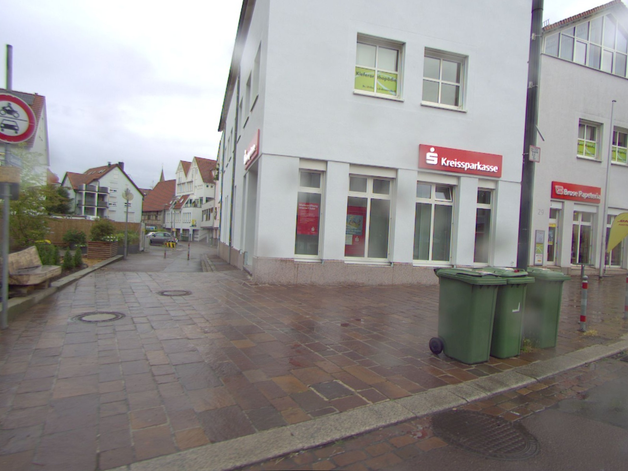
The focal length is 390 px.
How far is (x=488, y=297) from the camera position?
4694 millimetres

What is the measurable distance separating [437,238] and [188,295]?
7.94 meters

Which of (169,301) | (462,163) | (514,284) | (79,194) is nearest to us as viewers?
(514,284)

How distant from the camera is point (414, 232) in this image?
1201 centimetres

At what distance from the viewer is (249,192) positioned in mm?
12699

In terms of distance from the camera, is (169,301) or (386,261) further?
(386,261)

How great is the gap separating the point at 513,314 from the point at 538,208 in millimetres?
13096

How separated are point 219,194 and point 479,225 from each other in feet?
61.2

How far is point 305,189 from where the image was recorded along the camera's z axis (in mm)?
10623

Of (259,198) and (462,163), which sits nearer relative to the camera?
(259,198)

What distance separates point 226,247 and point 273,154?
8286 mm

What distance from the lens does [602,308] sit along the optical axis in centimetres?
645

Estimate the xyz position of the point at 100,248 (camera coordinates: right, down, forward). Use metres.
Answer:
(-8.83, 0.52, 15.76)

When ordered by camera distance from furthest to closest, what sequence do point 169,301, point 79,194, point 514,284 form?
1. point 79,194
2. point 169,301
3. point 514,284

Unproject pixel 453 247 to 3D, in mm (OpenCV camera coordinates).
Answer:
(4230, 357, 11801)

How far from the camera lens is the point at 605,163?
15.3 meters

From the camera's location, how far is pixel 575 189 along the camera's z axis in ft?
54.9

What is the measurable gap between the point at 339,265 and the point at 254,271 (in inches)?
92.8

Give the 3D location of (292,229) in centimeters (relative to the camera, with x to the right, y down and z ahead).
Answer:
(-58, -15, 1034)

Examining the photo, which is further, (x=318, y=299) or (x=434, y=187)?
(x=434, y=187)

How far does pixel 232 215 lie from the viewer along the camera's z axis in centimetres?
1720

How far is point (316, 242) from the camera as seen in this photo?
10.7 meters

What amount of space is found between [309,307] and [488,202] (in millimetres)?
6606
